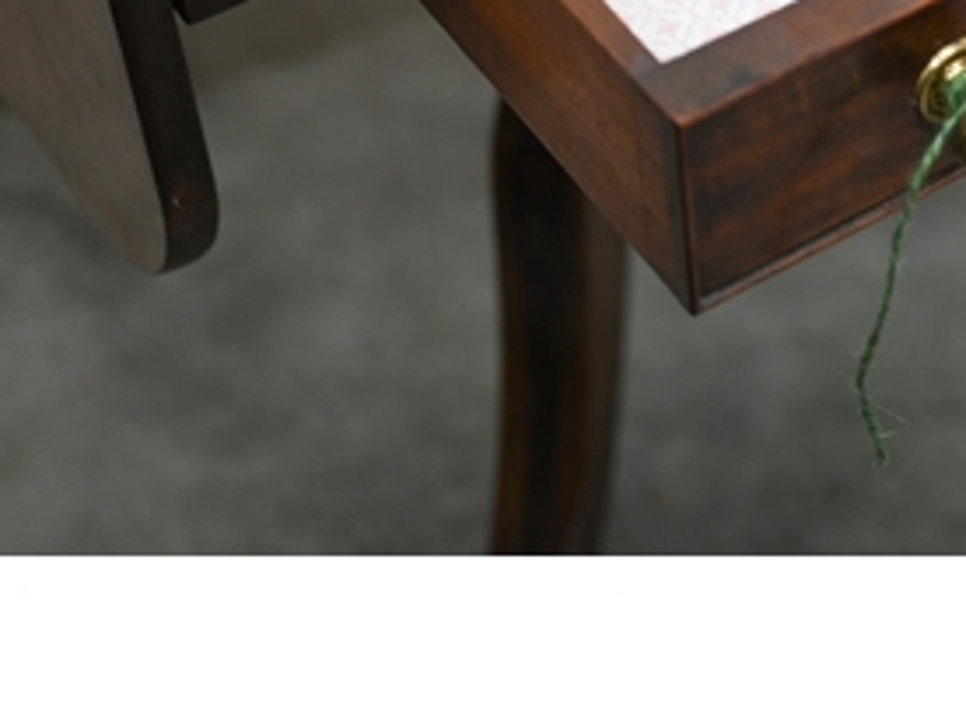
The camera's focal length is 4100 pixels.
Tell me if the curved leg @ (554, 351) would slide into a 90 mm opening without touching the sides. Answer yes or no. Yes
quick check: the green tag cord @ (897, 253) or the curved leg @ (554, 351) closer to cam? green tag cord
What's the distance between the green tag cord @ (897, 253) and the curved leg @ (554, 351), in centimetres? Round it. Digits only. 57
